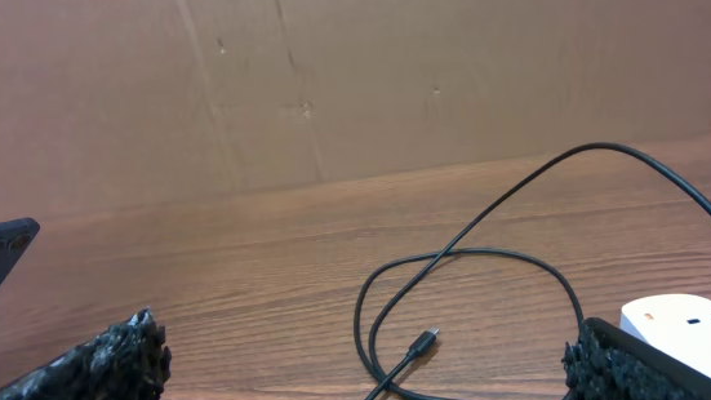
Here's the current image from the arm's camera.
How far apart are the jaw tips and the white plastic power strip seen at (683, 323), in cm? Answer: I estimate 27.7 centimeters.
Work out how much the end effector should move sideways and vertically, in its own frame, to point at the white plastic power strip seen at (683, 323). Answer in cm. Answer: Move the gripper 20.2 centimeters right and 12.6 centimeters down.
